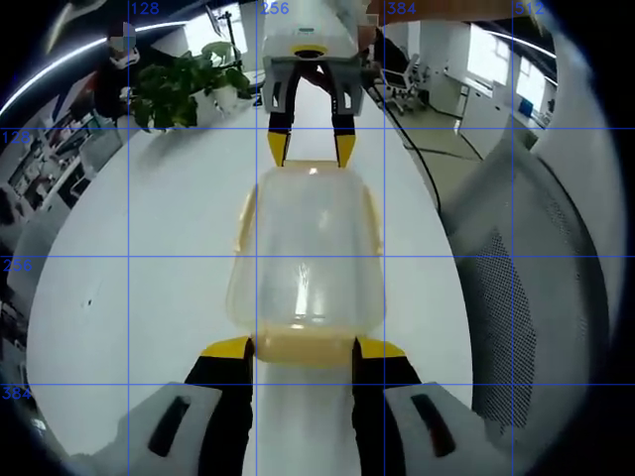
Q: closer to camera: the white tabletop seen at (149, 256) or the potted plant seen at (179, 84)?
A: white tabletop
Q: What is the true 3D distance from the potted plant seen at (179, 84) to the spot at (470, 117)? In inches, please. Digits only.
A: 111.7
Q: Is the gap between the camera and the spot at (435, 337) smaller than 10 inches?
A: Yes
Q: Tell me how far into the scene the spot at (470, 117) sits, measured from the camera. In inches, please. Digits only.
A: 65.4
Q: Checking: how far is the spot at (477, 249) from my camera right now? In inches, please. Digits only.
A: 9.1
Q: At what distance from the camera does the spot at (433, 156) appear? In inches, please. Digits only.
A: 66.5
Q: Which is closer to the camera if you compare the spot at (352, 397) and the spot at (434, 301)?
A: spot at (352, 397)
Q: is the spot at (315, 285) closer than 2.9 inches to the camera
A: No
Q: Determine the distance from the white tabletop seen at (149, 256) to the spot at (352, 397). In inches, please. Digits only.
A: 13.4
